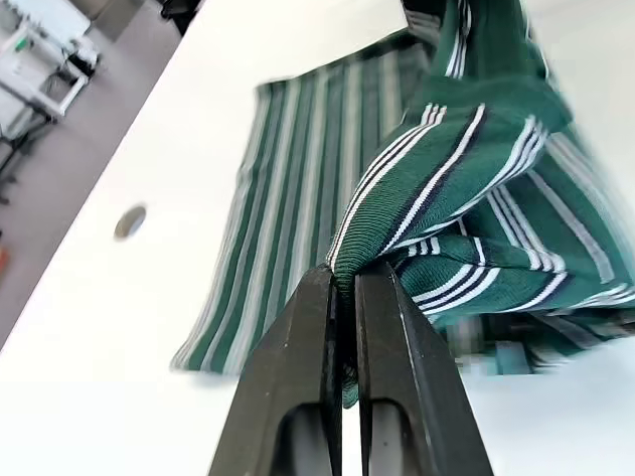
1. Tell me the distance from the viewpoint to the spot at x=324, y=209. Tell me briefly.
That's 0.270 m.
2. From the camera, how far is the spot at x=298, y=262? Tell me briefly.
Around 0.255 m.
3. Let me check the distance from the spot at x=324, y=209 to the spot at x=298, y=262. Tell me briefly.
Somewhere around 0.053 m.
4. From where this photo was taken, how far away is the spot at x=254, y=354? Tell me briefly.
I'd say 0.062 m.
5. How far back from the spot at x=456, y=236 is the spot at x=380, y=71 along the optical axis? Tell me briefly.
About 0.218 m.
